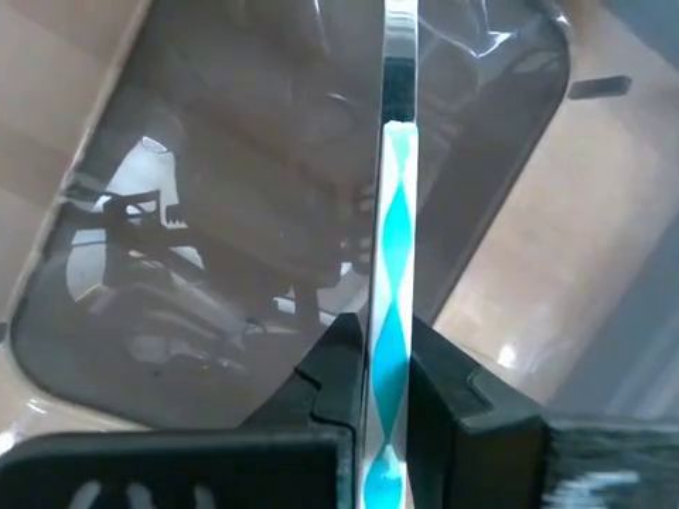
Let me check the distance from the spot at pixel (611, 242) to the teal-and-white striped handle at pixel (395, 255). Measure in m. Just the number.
0.128

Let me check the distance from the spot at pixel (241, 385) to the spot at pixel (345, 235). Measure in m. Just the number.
0.062

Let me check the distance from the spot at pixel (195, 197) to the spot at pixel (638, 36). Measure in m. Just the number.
0.153

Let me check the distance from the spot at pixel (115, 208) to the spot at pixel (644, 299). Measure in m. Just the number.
0.191

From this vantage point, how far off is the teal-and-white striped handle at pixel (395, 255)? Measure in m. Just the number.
0.078

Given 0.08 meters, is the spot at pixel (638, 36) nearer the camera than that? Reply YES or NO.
NO

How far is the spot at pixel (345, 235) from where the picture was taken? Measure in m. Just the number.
0.150

